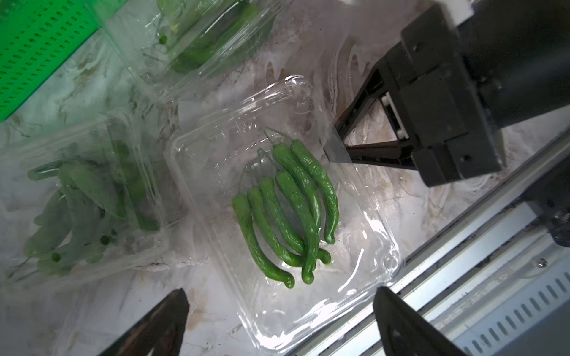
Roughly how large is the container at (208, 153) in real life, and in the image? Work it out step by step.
Actual size ≈ 26.0 cm
Opposite edges: (230, 108), (336, 317)
Apparent size = √((336 − 230)² + (317 − 108)²) = 234 px
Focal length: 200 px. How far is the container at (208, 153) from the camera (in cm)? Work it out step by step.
Distance from the camera = focal length × actual size ÷ apparent size = 200 × 26.0 ÷ 234 = 22.2 cm
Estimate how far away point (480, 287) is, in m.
0.230
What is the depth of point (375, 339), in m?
0.235
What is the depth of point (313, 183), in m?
0.201
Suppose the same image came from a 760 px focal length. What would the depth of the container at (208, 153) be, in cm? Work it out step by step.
Distance from the camera = focal length × actual size ÷ apparent size = 760 × 26.0 ÷ 234 = 84.4 cm
